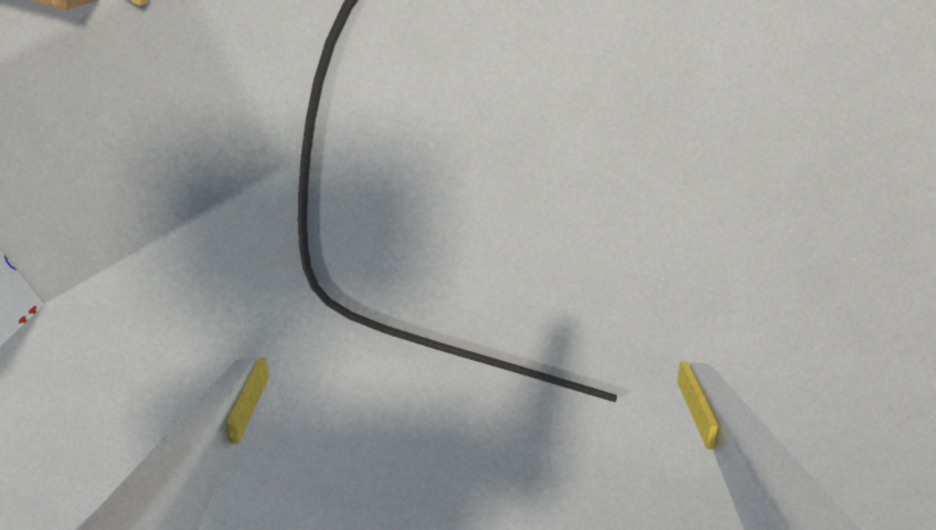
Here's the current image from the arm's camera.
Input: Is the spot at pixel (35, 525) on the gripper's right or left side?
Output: Left.
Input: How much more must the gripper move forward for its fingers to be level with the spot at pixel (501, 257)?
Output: Roughly 9.5 cm.
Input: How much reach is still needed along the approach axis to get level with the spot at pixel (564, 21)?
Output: Roughly 9.1 cm.
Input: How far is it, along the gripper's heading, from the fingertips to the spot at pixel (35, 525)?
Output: Roughly 10.3 cm.
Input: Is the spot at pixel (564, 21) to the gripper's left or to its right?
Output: Right.
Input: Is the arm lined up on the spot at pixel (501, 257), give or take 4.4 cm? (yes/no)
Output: Yes.
